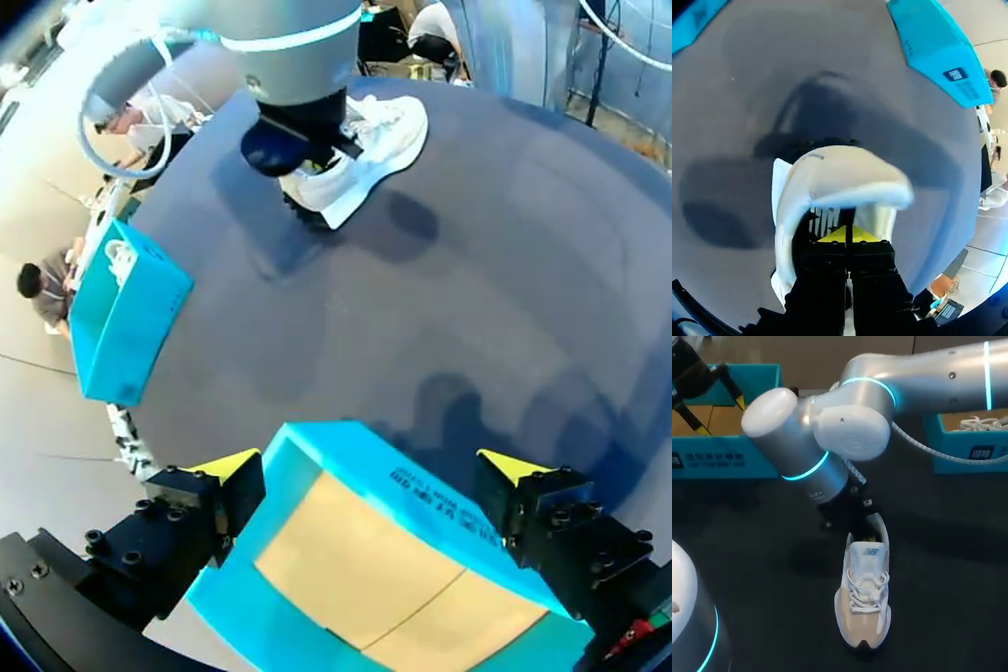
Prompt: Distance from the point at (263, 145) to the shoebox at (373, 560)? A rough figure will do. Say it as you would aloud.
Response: forty-seven centimetres

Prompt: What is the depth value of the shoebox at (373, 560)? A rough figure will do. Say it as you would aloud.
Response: twenty-eight centimetres

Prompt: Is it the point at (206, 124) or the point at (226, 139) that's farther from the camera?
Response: the point at (206, 124)

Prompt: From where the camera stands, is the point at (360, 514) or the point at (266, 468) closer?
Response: the point at (266, 468)

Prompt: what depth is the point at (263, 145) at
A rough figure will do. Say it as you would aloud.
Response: twenty-four centimetres

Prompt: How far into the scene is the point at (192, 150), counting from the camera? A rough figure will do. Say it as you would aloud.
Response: seventy-eight centimetres

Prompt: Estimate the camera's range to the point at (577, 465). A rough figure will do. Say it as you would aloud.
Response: twenty-two centimetres

